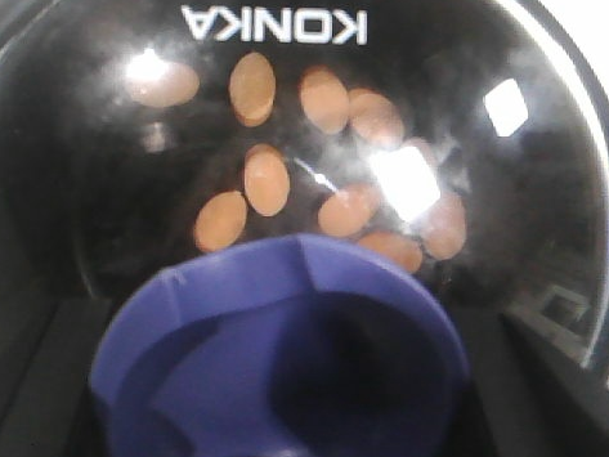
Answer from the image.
Q1. Camera-to-point at column 422, row 421 range?
A) 52 millimetres B) 95 millimetres
A1. B

Q2. Taking depth into account, what's the distance between the point at column 395, row 211 and the point at column 422, row 421?
A) 225 millimetres B) 141 millimetres
A2. B

Q3. The point at column 518, row 188 — depth?
A) 224 millimetres B) 523 millimetres C) 343 millimetres
A3. A

Q4. How far from the camera would you say the point at column 513, row 233 is?
A) 227 millimetres B) 481 millimetres
A4. A

Q5. depth from camera for the point at column 385, row 380
A) 386 millimetres B) 94 millimetres C) 241 millimetres D) 151 millimetres
A5. B

Q6. what's the real distance the point at column 518, row 188 to the point at column 513, row 233
A6. 16 millimetres

Q7. Camera distance of the point at column 130, row 75?
A) 209 millimetres B) 404 millimetres C) 780 millimetres
A7. A

